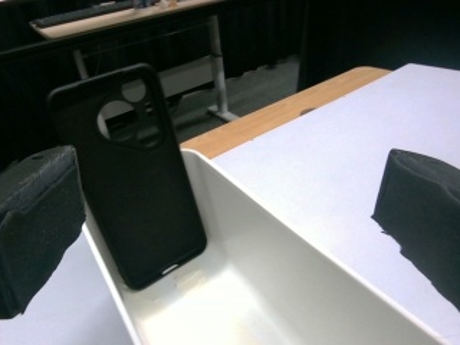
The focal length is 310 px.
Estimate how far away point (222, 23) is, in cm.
222.5
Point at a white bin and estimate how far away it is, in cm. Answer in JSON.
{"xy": [276, 243], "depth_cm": 18.5}
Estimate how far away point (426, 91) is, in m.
0.494
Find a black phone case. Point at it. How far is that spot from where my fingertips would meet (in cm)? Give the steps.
Where the fingertips would meet: at (234, 178), depth ≈ 11.2 cm
Black phone case: at (137, 178), depth ≈ 23.2 cm
Ahead = object depth − fingertip depth = 23.2 − 11.2 = 12.0 cm
Right of the fingertips ≈ -6.1 cm
Down from the fingertips ≈ 0.3 cm
Distance = √(ahead² + right² + down²) = √(12.0² + (-6.1)² + 0.3²) = 13.5 cm
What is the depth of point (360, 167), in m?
0.359
